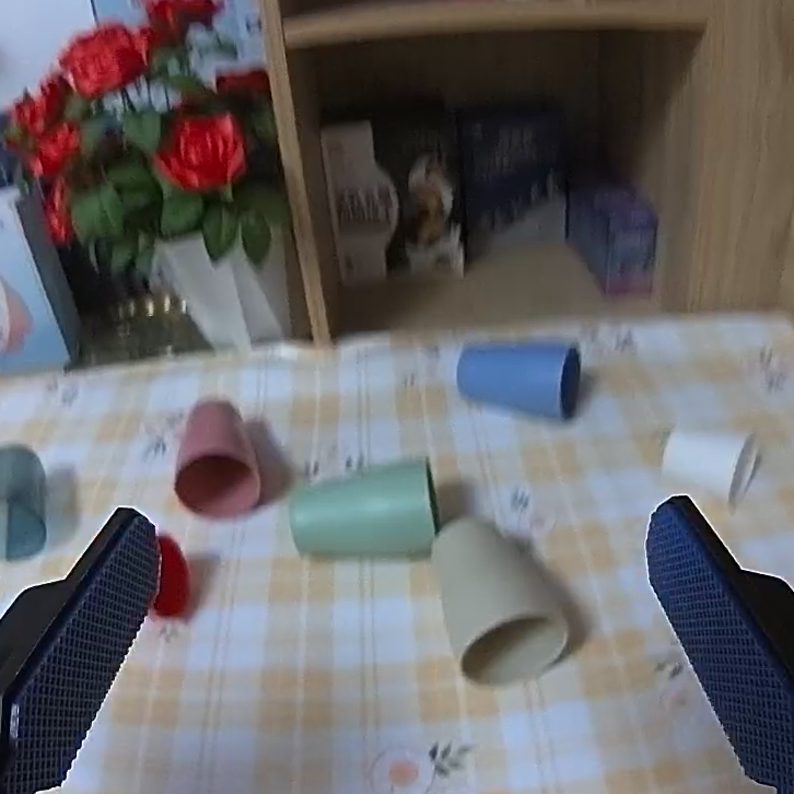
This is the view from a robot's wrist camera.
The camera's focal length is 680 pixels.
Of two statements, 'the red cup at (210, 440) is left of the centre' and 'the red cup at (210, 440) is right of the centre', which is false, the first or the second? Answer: the second
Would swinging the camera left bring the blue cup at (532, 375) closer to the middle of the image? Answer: no
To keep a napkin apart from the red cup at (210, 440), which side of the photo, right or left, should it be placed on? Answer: right
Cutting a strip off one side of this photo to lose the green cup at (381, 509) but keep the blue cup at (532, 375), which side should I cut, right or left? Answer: left
